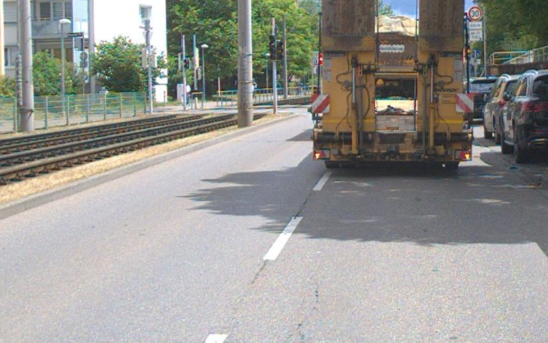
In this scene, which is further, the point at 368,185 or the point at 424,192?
the point at 368,185

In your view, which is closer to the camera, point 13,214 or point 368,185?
point 13,214

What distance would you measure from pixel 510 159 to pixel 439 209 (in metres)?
8.42

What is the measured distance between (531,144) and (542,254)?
1003cm

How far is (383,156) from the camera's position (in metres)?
17.4

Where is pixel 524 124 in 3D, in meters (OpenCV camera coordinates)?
(4.50, -0.78, 19.88)

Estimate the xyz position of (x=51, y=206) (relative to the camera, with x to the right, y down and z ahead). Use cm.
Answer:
(-269, 39, 1419)

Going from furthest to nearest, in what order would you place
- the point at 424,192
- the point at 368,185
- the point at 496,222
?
the point at 368,185
the point at 424,192
the point at 496,222

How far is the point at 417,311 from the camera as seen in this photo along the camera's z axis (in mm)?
7612

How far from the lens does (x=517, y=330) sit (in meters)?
7.06

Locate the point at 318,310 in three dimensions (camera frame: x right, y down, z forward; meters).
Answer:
(0.31, 0.89, 7.69)

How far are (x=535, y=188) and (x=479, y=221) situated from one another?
12.0ft

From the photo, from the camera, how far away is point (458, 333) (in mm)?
6915

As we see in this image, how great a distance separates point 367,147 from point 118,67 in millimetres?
52571

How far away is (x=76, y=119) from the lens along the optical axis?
44.1m

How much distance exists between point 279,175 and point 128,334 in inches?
455

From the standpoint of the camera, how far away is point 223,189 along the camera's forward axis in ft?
53.4

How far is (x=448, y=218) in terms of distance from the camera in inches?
501

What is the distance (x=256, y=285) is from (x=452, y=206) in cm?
568

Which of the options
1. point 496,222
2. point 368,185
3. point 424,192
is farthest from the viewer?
point 368,185

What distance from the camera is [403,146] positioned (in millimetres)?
17476

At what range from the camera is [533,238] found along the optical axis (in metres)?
10.9
